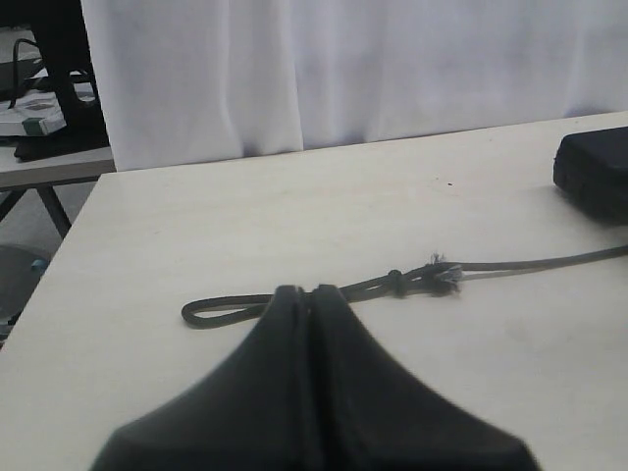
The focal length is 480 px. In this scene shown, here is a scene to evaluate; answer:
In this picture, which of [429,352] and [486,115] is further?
[486,115]

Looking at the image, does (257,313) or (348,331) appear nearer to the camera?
(348,331)

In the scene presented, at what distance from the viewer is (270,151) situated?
0.69 metres

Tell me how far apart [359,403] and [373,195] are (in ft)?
1.67

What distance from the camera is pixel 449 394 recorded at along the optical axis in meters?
0.32

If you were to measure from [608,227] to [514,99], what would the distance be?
288mm

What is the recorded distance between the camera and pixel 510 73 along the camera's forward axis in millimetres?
676

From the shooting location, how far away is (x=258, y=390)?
0.07m

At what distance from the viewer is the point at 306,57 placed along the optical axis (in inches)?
24.66

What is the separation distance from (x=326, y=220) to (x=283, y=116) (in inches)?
7.83

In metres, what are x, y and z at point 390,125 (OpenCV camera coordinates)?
(0.112, -0.127, 0.694)

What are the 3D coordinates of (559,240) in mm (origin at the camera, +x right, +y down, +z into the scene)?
(234, 26, 462)

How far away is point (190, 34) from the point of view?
59.3cm

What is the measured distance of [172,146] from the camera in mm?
672

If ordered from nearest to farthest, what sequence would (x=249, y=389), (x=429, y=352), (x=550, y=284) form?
1. (x=249, y=389)
2. (x=429, y=352)
3. (x=550, y=284)

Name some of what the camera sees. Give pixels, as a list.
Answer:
- cord [396,285]

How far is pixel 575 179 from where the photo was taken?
0.49 meters

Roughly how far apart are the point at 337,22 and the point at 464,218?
293 millimetres
